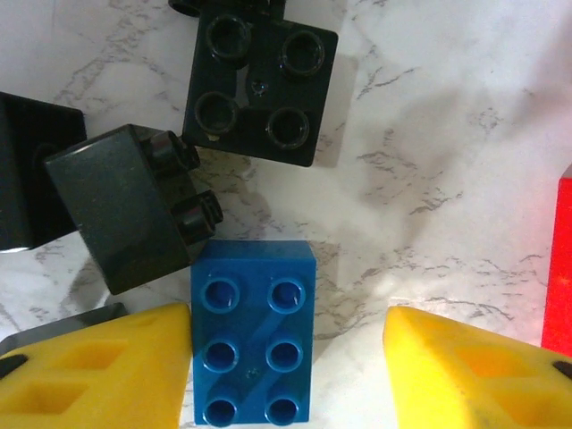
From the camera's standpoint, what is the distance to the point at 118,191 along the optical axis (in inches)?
2.72

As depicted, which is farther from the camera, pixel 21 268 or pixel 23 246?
pixel 21 268

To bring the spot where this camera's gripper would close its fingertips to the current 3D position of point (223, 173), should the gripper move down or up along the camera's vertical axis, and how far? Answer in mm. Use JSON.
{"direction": "up", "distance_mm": 41}

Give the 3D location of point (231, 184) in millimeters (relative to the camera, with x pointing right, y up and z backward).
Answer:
(-15, 8, -102)

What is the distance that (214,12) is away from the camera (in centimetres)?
7.5

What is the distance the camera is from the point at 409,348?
0.076 m

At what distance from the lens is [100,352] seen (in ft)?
0.235

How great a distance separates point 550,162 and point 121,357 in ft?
0.420

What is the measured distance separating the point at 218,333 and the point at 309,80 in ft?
0.214

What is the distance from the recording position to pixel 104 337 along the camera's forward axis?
72mm

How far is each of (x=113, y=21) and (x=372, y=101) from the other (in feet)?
0.243

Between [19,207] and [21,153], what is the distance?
0.036 ft

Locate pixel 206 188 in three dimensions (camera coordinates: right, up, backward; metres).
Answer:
(-0.023, 0.007, -0.102)

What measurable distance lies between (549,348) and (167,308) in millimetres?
122

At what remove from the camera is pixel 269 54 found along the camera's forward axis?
0.076 m

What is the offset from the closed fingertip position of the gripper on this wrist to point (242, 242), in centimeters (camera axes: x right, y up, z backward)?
(-1.3, 2.1, -0.7)

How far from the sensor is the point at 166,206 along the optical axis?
7.1 cm

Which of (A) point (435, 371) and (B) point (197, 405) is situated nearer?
(A) point (435, 371)

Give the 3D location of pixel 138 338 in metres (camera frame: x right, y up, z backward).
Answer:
(-0.030, -0.026, -0.072)

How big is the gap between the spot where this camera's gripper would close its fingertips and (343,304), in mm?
24

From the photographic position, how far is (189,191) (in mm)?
84

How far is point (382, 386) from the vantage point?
0.385 feet

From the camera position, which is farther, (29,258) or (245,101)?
(29,258)

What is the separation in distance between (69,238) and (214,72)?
2.60 inches

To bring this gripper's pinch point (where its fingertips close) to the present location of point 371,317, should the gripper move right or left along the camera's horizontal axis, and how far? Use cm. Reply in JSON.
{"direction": "right", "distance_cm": 2.7}
